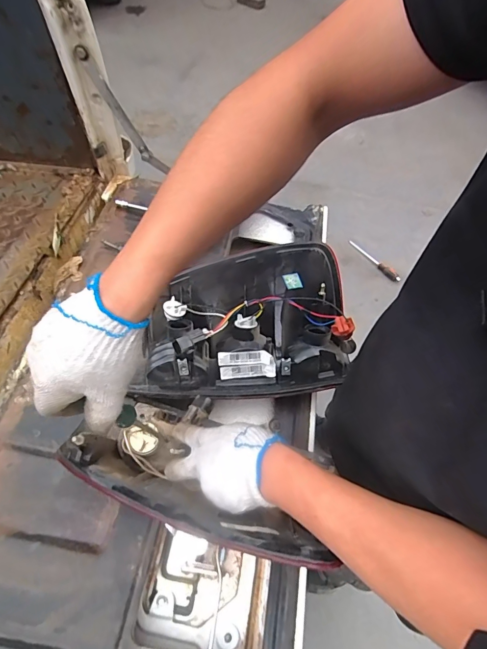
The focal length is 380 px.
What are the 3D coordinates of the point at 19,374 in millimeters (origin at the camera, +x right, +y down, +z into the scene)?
(-358, 79, 606)

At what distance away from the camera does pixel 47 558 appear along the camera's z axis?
477 mm

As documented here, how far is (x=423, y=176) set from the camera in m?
2.078

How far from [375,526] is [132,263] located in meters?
0.268

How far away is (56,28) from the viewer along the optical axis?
2.259 ft

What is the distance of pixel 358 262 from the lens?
5.882 feet

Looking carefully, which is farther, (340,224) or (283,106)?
(340,224)

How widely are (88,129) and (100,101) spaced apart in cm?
6.3

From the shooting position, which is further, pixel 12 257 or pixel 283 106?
pixel 12 257

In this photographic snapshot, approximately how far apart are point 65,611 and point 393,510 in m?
0.412

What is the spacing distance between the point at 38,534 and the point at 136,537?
125 mm

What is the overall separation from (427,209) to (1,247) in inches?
79.87

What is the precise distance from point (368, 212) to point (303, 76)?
192.5cm

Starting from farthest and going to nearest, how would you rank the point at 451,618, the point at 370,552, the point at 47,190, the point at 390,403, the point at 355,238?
1. the point at 355,238
2. the point at 47,190
3. the point at 390,403
4. the point at 370,552
5. the point at 451,618

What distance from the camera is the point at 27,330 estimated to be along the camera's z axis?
69.3 centimetres

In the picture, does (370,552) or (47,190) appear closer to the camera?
(370,552)

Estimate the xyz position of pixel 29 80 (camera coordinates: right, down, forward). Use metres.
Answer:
(-0.426, -0.486, 0.762)

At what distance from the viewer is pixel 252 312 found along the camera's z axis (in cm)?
59.3

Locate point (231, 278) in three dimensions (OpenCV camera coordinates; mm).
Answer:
(-19, -74, 608)

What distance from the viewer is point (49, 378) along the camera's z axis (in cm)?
28.8

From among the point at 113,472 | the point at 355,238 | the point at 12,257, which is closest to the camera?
the point at 113,472

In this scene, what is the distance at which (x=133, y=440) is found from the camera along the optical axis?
1.549 ft

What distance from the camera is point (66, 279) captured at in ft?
2.307
